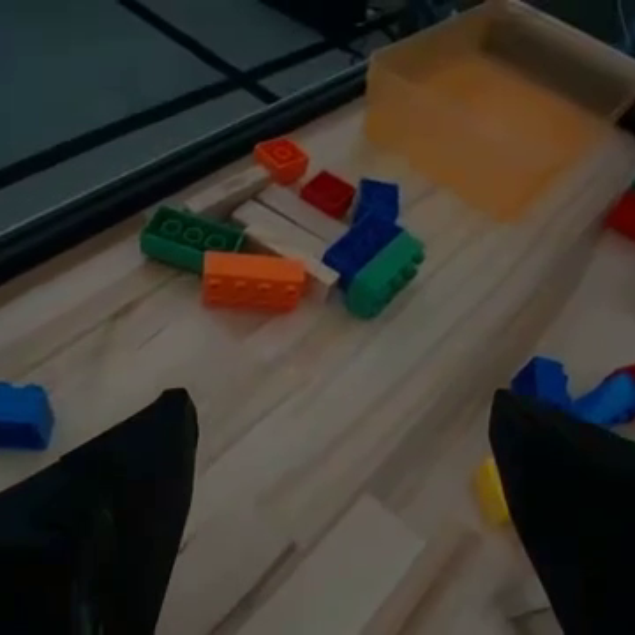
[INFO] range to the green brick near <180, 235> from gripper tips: 303 millimetres
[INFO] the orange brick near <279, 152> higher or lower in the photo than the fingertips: Higher
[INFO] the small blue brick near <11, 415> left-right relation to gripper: Left
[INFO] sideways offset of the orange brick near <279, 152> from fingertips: 28 millimetres to the left
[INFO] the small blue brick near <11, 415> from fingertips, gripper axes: 152 millimetres to the left, 82 millimetres down, 149 millimetres forward
